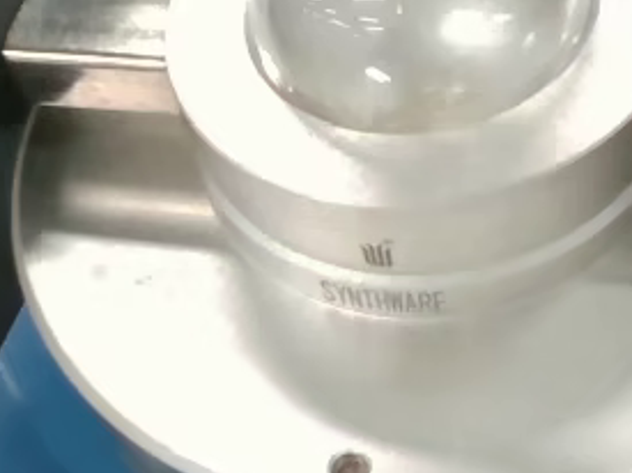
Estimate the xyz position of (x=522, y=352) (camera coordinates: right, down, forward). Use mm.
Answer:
(30, 17, 203)

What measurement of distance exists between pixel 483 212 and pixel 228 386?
1.84 inches

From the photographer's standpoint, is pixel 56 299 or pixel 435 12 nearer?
pixel 435 12

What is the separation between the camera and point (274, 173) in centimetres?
19.6

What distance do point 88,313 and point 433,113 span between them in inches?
2.53

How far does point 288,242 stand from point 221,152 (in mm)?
17

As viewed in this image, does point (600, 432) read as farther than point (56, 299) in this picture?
No

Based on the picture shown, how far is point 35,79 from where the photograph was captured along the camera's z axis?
0.743 feet

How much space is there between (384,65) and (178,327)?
5.3 centimetres

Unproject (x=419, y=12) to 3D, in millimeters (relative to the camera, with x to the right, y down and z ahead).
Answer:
(14, -30, 190)

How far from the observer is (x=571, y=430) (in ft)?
0.639

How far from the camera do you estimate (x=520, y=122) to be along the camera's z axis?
194 mm

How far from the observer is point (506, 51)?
19.2cm

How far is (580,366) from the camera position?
0.201m

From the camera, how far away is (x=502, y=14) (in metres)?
0.191

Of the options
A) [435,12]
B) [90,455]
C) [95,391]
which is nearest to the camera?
[435,12]

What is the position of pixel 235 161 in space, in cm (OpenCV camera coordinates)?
(-1.1, -1.1, 19.9)

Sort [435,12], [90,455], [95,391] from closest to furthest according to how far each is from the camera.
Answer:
[435,12] → [95,391] → [90,455]

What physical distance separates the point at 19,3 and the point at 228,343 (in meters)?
0.066

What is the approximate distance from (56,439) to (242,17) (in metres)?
0.083

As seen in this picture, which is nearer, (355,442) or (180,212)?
(355,442)

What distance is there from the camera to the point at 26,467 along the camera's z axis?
0.796 ft

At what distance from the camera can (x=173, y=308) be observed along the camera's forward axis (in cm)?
21.8
